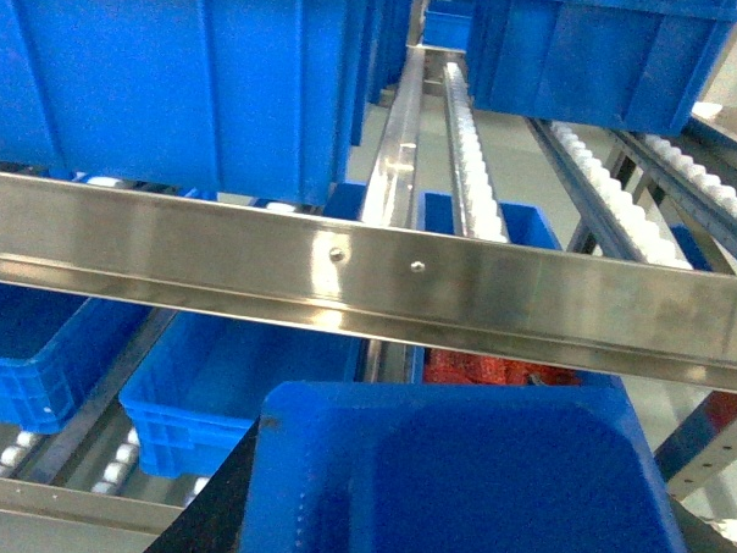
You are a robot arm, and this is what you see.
In this photo, does the point at (72, 155) lie less than 30 inches from the point the shot was taken from? (Y/N)
Y
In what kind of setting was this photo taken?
The photo shows a metal rack with roller tracks that holds blue plastic containers.
For this image, determine the depth of the point at (452, 97). Answer in inches. A rough figure will do.
32 inches
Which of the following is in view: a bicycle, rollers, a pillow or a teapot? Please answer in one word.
Rollers
The point at (62, 459) closer than the point at (342, 518)? (Y/N)
N
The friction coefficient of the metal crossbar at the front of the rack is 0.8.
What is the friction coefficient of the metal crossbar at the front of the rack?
It is 0.8
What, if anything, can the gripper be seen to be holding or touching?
Nothing that can be clearly seen
